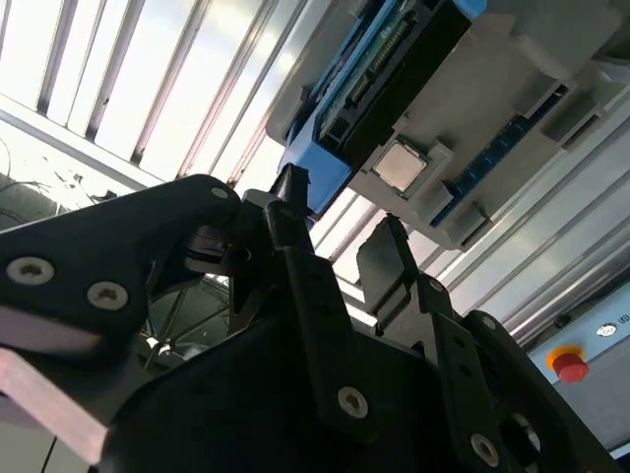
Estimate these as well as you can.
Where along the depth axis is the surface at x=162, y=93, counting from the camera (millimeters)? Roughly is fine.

308

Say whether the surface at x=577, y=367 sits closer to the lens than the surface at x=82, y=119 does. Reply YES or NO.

NO

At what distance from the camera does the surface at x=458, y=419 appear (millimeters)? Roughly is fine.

71

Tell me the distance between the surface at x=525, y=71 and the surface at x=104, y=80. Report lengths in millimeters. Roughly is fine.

318

